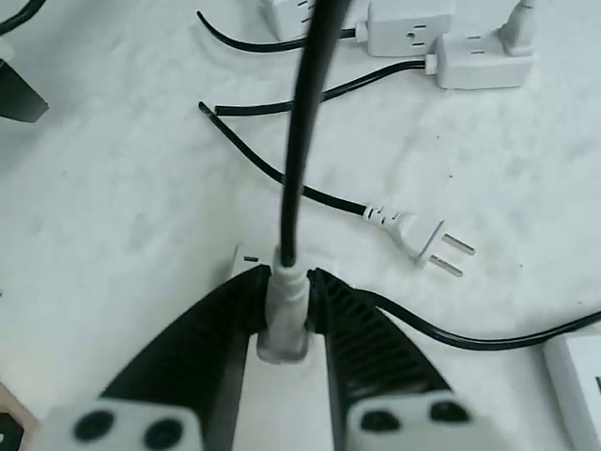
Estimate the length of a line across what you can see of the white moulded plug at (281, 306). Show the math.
Actual size ~ 1.3 cm
Edge pixels: (265, 303), (307, 311)
Apparent size = sqrt((307 - 265)**2 + (311 - 303)**2) = 43 px
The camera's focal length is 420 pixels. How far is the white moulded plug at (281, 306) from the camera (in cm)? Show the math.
Distance = focal length * actual size / apparent size = 420 * 1.3 / 43 = 12.7 cm
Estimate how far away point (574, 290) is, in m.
0.185
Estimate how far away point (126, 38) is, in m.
0.299
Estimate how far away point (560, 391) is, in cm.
16.1
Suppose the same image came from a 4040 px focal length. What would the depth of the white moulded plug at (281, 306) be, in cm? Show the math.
Distance = focal length * actual size / apparent size = 4040 * 1.3 / 43 = 122.1 cm
